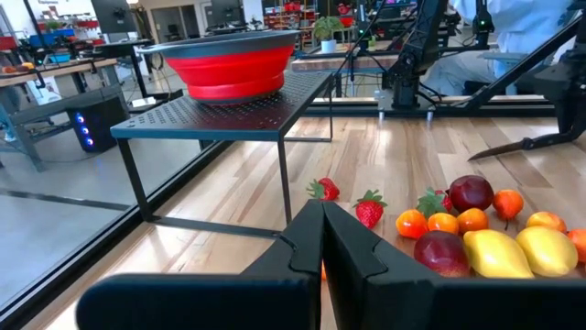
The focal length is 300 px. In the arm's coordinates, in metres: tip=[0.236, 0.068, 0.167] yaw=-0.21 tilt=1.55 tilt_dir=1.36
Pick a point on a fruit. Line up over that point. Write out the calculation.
Fruit: at (497, 259)
Where the gripper would land: below the image
Gap right in the image ~ 0.160 m
Gap up in the image ~ 0.122 m
Image right, in the arm's axes = (cos(yaw), sin(yaw)) = (cos(-0.21), sin(-0.21)) = (0.978, -0.208)
Image up, in the arm's axes = (-sin(yaw), cos(yaw)) = (0.208, 0.978)
Move = gap right * image right + gap up * image up = 0.160 * (0.978, -0.208) + 0.122 * (0.208, 0.978) = (0.182, 0.086) m
Goal = tip + move = (0.236, 0.068) + (0.182, 0.086) = (0.418, 0.154) m
Distance to move = sqrt(0.182**2 + 0.086**2) = 0.201 m
Lined up before moving (within 0.02 m)? 0.201 >= 0.02, so no
